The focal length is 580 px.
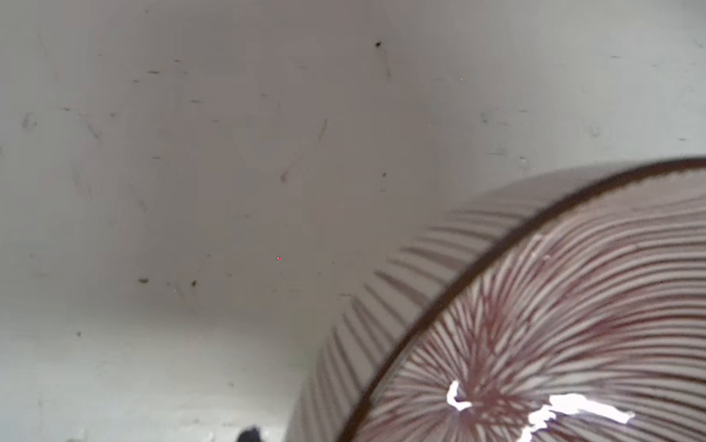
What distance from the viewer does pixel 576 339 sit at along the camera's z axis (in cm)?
13.6

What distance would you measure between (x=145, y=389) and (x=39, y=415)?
2.5cm

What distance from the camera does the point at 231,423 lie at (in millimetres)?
160

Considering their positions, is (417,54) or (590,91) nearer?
(417,54)

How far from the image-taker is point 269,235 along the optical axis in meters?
0.158

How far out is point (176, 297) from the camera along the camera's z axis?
0.495ft

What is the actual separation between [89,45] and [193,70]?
1.04 inches

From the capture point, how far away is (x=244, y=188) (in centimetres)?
15.4

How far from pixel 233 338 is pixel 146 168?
4.7 centimetres

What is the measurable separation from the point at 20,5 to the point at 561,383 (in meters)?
0.150

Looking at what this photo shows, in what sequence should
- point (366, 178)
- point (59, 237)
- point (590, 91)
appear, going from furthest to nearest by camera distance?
point (590, 91), point (366, 178), point (59, 237)

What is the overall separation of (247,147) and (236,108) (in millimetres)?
10

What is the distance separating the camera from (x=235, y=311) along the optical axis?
157 mm

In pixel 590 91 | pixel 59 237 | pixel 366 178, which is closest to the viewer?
pixel 59 237

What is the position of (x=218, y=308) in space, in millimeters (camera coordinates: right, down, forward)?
(-36, 20, 155)

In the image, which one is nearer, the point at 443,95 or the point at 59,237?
the point at 59,237

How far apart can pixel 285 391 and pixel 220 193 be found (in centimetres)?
5.2

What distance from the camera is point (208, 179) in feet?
0.493

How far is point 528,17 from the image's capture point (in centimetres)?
17.8

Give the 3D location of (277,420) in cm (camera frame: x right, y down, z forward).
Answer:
(-2.1, 4.8, 16.4)

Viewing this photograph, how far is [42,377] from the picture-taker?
0.464ft

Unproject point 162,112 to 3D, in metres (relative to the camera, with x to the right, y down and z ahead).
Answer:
(-0.049, -0.026, 0.144)
